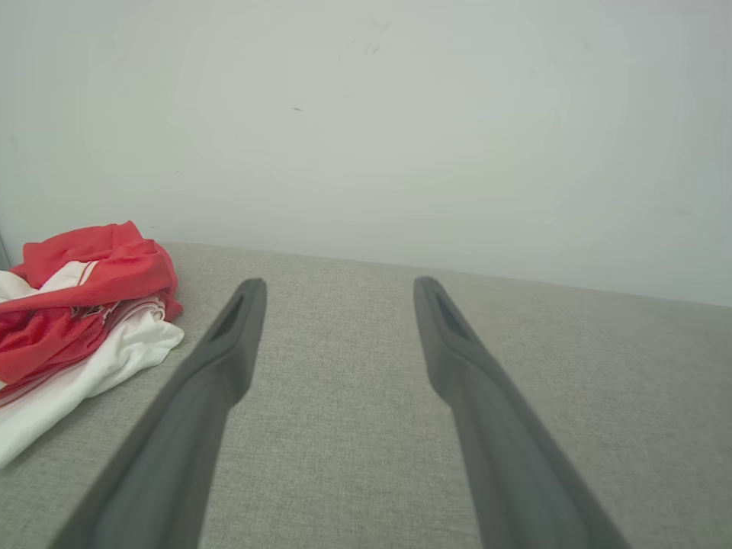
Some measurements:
> Less than 10 centimeters between the lens and the garment at (27, 342)?
No
> Point (476, 199): how much farther than point (50, 268)? Give it in cm. Digits only.
30.5
> Please compute the straight-line distance between point (588, 329) and point (50, 268). Give it in cm. Digits only.
52.8
